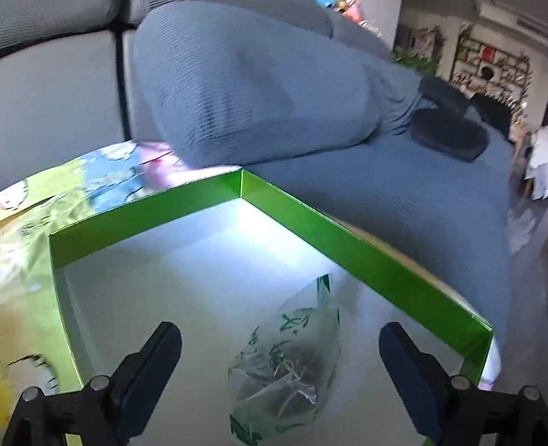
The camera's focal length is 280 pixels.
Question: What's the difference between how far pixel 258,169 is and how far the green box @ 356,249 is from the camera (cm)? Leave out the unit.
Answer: 25.7

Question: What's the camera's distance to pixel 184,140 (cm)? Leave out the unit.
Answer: 41.2

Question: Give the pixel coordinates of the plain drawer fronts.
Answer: no plain drawer fronts in view

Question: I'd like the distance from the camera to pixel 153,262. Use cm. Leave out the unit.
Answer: 23.6

